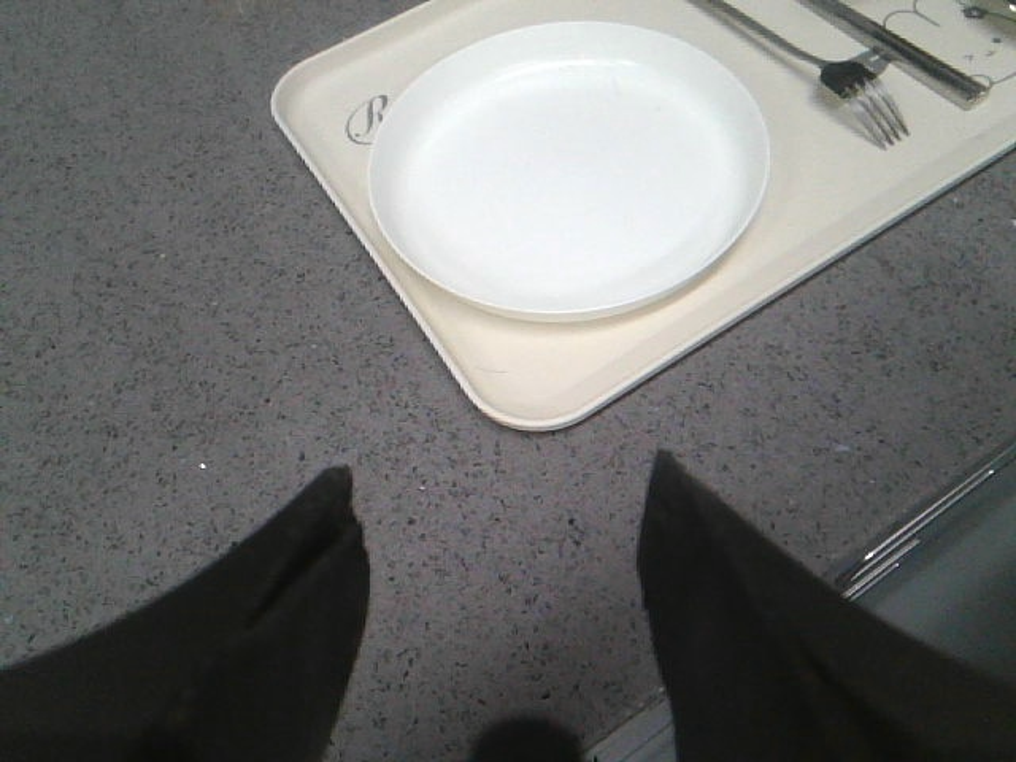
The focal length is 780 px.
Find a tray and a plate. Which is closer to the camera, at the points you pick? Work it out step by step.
Tray: pixel (537, 377), depth: about 31.9 cm
Plate: pixel (565, 167), depth: about 37.7 cm
Compare the depths: 31.9 < 37.7
Closer: tray
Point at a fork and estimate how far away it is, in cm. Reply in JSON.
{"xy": [851, 78], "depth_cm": 37.0}
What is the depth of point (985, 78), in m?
0.379
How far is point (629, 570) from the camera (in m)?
0.274
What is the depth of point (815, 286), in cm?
32.9
